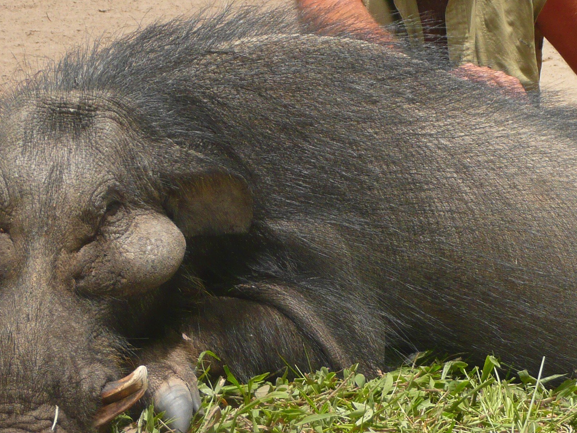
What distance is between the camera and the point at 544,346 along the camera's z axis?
2.71m

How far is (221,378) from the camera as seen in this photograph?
2.46 m

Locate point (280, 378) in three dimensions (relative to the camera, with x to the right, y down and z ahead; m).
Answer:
(-0.02, 0.41, 2.50)

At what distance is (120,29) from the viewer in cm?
669

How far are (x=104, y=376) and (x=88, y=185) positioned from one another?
435mm

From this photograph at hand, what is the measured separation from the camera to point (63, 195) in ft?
7.29

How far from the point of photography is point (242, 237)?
2.59m

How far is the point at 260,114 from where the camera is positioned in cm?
255

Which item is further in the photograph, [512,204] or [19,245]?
[512,204]

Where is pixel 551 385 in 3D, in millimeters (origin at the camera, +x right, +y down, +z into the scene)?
(728, 465, 2723)

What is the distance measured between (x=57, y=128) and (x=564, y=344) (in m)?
1.48

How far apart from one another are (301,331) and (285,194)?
0.36 metres

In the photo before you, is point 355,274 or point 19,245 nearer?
point 19,245

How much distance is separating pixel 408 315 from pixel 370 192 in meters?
0.36

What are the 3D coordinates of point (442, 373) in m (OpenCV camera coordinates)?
(0.40, 0.41, 2.58)

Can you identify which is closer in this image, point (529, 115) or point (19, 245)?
point (19, 245)

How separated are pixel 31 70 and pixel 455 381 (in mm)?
4007

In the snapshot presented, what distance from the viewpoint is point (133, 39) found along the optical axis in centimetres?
284

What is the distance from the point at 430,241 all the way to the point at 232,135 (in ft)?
1.98

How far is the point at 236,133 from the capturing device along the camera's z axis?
2531 millimetres

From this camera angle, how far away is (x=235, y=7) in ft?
12.2
